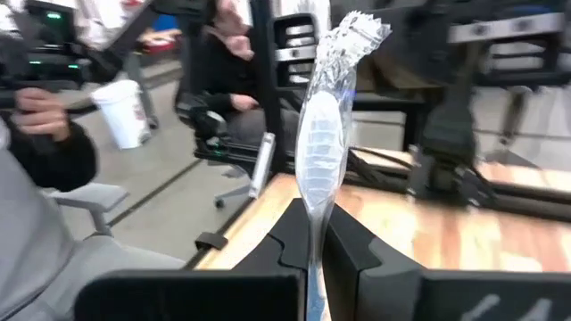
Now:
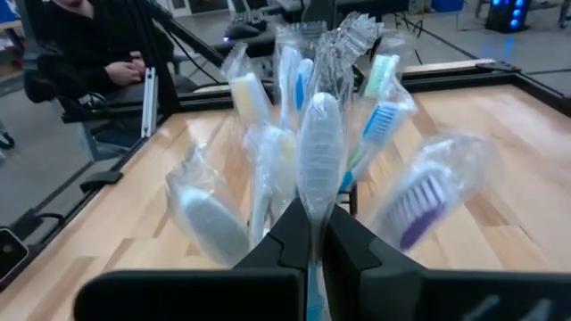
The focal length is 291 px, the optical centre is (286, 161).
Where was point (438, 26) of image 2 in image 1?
out of view
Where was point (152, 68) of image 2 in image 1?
[271, 133]
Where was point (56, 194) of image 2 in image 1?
[176, 179]
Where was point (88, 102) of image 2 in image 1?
[215, 143]
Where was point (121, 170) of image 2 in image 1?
[227, 235]
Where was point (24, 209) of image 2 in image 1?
[153, 186]
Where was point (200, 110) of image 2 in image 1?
hidden
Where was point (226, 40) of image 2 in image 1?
hidden
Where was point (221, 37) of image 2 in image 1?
hidden
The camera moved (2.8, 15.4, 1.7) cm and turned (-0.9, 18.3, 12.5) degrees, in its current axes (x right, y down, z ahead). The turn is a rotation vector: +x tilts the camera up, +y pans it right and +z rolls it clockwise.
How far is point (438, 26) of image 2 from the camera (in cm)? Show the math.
In image 1: out of view, so can't triangulate
Depth ≈ 460.8 cm
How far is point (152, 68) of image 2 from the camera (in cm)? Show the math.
In image 1: (271, 133)
Lens distortion: small
Without the rotation = (271, 133) rotated by (0.9, -18.3, -12.5) degrees = (167, 141)
Parallax in y = 141 - 68 = 73 px
Pixels from centre = 141 - 161 = -20 px
Depth = (focal length × move down - pixels from centre × move ahead) / parallax = (291 × 15.4 - (-20) × 1.7) / 73 = (4481.4 - (-34)) / 73 = 4515.4 / 73 = 61.9 cm
